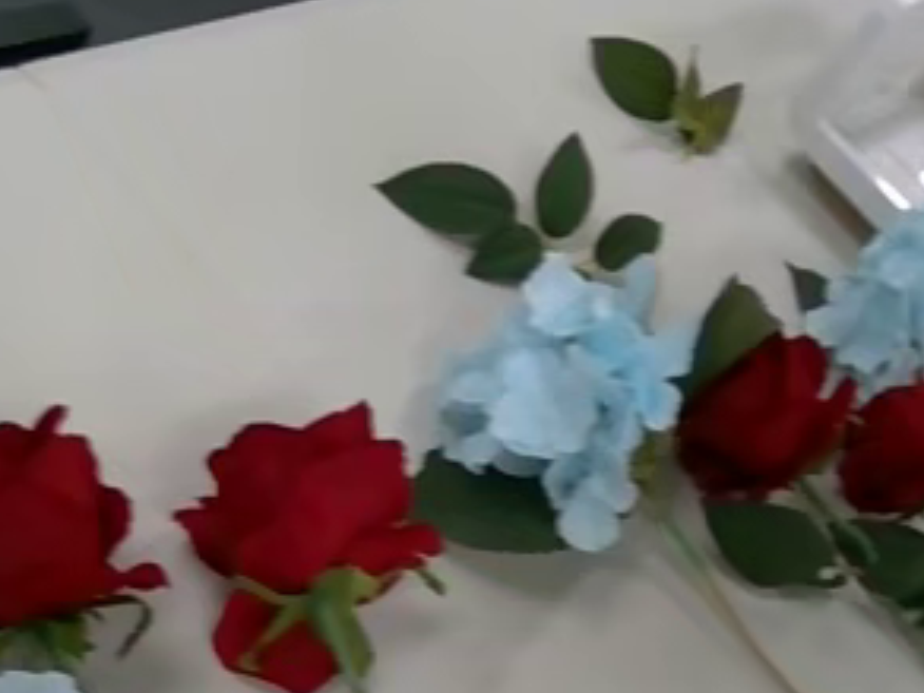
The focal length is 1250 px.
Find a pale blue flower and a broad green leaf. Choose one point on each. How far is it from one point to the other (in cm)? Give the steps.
Pale blue flower: at (922, 286), depth ≈ 67.6 cm
Broad green leaf: at (457, 200), depth ≈ 63.5 cm
Offset across the image ≈ 25.9 cm
Depth offset = 67.6 - 63.5 = 4.1 cm
Total distance = √(offset across the image² + depth offset²) = √(25.9² + 4.1²) = 26.2 cm
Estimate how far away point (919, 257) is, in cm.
68.8
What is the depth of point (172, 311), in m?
0.527
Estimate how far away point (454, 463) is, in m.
0.537
